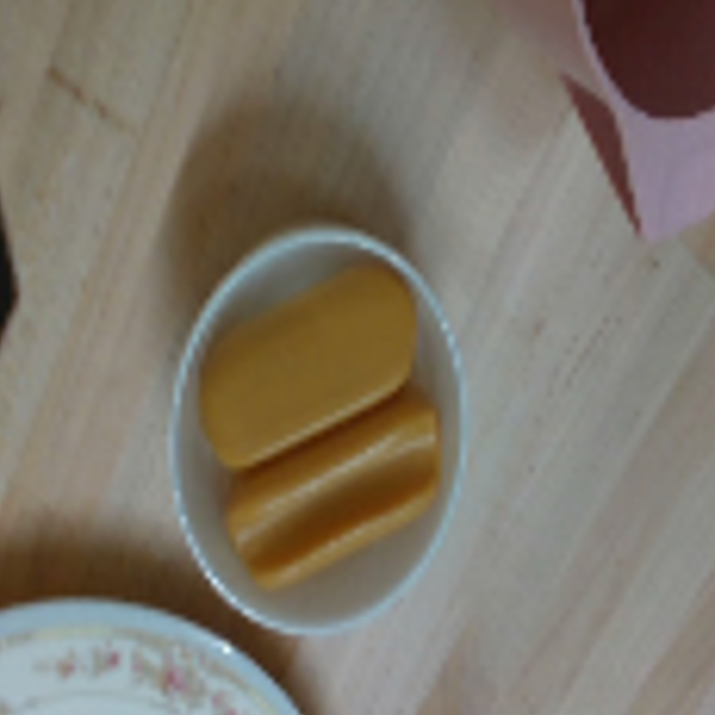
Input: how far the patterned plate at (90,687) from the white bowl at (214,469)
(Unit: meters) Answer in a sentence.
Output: Measured point to point, the patterned plate at (90,687) and the white bowl at (214,469) are 0.103m apart.
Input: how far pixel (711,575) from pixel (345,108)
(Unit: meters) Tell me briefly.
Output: Measured point to point, pixel (711,575) and pixel (345,108) are 0.239m apart.
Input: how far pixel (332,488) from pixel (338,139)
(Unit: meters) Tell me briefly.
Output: Measured point to point, pixel (332,488) and pixel (338,139) are 0.098m apart.
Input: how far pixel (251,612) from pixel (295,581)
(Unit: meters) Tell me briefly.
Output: Measured point to point, pixel (251,612) and pixel (295,581) are 0.019m apart.
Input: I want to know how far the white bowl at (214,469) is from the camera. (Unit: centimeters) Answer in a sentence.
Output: The white bowl at (214,469) lies at roughly 29.4cm from the camera.
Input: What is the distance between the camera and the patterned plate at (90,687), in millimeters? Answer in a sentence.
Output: Looking through the camera, the patterned plate at (90,687) is about 333mm away.
